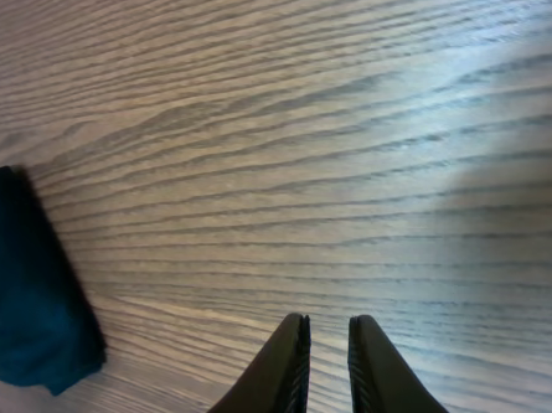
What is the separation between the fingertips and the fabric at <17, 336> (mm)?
292 mm
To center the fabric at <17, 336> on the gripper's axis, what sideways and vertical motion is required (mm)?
left by 217 mm / down by 139 mm
